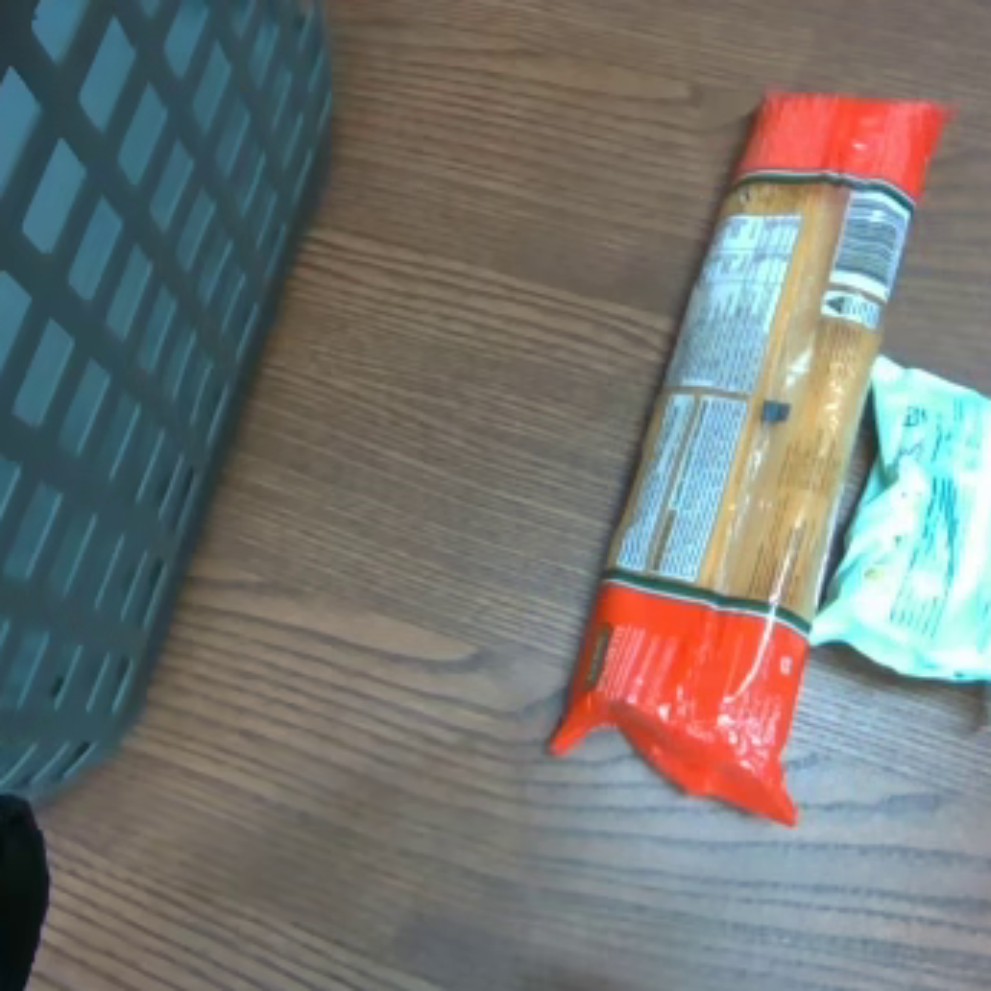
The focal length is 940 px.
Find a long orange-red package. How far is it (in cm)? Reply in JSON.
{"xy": [698, 632], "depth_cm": 32.9}
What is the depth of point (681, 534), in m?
0.345
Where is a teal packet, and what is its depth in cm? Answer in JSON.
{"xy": [934, 606], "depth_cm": 33.4}
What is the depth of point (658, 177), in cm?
42.6
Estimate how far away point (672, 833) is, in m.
0.346
